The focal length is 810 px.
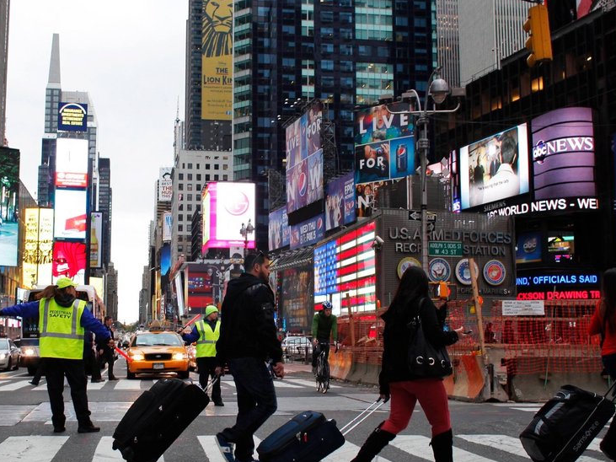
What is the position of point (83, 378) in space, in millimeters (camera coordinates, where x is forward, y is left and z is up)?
(9323, 2580, -1693)

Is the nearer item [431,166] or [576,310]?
[576,310]

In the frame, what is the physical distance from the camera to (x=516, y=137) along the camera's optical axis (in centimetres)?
6083

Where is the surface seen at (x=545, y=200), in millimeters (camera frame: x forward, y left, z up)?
(59437, -17567, 2275)

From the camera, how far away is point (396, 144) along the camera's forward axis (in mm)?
63188

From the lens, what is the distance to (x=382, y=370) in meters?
6.33

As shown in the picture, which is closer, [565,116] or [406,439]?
[406,439]

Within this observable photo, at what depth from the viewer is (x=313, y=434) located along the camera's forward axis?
611cm

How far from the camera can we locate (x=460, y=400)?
14.9 metres

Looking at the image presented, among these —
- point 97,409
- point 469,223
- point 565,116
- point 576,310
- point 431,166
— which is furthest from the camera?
point 431,166

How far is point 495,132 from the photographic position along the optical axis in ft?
232

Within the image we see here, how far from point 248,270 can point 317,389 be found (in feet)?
35.0

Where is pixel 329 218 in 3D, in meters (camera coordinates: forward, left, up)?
(76.62, -2.08, 1.16)

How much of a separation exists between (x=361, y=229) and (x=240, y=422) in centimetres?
4169

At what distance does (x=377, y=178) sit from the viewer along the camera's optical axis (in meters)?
63.7

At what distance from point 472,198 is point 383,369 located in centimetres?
6066

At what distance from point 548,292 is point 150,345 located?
4521cm

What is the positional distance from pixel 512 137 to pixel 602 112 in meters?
6.61

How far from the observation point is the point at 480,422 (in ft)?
34.9

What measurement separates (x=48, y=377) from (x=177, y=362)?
11.9 metres

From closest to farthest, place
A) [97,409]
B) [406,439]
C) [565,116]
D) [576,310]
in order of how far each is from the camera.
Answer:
[406,439], [97,409], [576,310], [565,116]

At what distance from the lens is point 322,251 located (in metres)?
59.4

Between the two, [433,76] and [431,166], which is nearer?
[433,76]
